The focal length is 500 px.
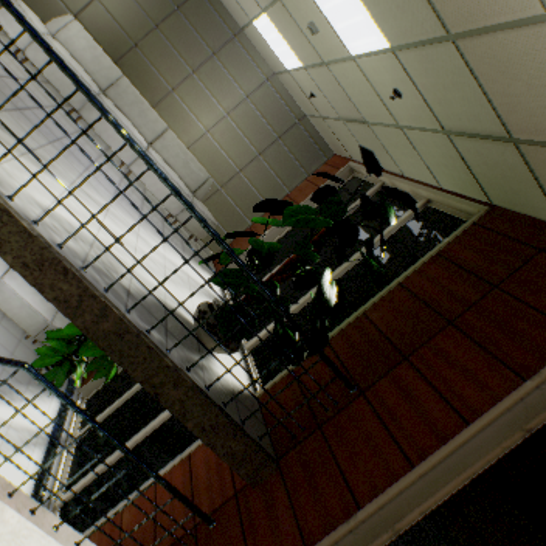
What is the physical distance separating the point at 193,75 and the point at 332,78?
337cm

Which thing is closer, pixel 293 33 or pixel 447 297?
pixel 447 297

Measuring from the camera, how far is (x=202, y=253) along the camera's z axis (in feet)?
31.7

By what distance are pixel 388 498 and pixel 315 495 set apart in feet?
2.23

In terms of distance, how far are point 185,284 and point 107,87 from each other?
4343mm

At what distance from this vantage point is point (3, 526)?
152 inches

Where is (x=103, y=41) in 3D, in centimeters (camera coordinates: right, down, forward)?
(-304, -416, 837)

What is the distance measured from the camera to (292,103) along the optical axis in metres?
9.49

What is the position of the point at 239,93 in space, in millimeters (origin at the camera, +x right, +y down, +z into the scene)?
(-656, -3433, 9208)

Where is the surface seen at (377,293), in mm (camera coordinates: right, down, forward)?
(1121, 206, 5572)

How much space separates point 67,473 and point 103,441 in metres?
0.72

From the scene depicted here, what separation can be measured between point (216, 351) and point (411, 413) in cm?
203

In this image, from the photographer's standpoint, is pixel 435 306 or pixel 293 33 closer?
pixel 435 306

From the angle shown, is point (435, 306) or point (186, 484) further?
point (186, 484)

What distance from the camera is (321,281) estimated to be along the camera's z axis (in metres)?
4.80

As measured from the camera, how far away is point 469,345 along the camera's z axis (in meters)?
4.28

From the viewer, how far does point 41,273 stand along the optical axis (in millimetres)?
3561

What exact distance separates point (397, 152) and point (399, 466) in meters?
4.25

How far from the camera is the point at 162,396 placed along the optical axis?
412cm

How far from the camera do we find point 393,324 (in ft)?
16.6

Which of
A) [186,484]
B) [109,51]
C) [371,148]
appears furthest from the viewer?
[109,51]

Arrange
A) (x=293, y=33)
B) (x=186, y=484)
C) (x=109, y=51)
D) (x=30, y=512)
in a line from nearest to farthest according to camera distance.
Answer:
(x=30, y=512) < (x=186, y=484) < (x=293, y=33) < (x=109, y=51)

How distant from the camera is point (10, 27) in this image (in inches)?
289
